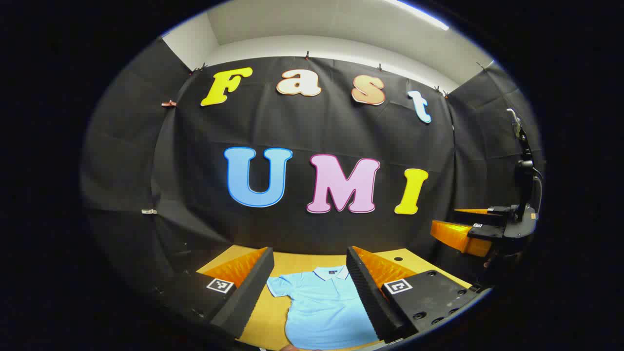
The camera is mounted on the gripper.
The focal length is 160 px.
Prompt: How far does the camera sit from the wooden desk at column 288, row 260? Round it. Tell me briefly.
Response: The depth is 67 cm.

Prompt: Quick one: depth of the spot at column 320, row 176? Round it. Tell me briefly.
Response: The camera is 71 cm from the spot at column 320, row 176.

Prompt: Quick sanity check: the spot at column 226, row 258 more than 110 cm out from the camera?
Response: No.

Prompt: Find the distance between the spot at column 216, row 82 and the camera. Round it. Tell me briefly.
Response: Somewhere near 66 cm.

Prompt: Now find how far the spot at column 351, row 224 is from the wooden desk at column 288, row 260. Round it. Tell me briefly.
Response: approx 39 cm

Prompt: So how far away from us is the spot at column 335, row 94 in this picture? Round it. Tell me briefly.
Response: Maybe 68 cm.

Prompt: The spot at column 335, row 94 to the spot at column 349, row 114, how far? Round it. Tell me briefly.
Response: They're about 15 cm apart.

